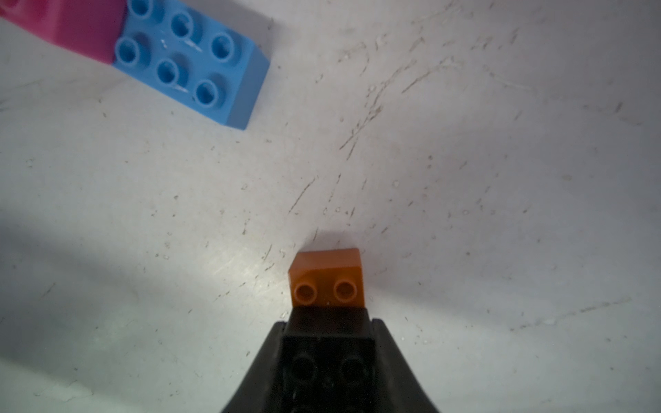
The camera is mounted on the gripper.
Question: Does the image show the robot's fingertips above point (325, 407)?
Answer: Yes.

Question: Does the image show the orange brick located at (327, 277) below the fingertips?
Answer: No.

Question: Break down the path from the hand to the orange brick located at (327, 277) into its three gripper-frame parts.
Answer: Move the gripper 0.0 cm left, 1.9 cm up and 1.1 cm forward.

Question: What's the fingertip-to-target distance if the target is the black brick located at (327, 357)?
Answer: 1.7 cm from the fingertips.

